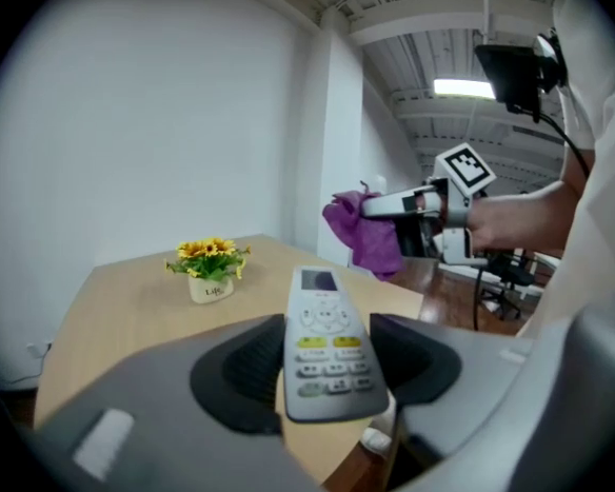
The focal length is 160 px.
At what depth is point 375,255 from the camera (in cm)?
19.1

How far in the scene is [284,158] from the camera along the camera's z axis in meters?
0.98

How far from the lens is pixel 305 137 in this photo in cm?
96.8

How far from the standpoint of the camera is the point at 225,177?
76.6 cm

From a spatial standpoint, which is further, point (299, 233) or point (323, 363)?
point (299, 233)

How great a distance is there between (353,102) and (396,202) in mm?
1400

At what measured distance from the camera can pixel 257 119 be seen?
77.0 centimetres

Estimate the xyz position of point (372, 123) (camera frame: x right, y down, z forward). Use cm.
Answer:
(86.0, -165.6, 170.4)

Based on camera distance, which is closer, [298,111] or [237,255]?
[237,255]

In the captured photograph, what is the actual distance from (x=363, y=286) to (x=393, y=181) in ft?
9.00

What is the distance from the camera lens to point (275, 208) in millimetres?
1035

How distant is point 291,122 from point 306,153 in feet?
0.83

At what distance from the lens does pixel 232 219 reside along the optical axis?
2.810 feet

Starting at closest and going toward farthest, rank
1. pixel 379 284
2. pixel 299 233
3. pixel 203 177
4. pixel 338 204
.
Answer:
1. pixel 338 204
2. pixel 379 284
3. pixel 203 177
4. pixel 299 233

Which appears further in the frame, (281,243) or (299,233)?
(299,233)

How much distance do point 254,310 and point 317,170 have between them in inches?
35.46

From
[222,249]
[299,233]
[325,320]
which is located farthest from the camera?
[299,233]

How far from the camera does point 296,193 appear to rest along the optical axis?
3.643 ft

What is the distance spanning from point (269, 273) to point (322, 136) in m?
0.90

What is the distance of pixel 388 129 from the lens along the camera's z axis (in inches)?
80.47

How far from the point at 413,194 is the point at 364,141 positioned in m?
2.02

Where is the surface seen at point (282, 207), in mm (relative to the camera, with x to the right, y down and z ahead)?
(-172, -269, 1070)

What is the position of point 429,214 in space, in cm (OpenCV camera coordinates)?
(15.2, -3.9, 16.5)
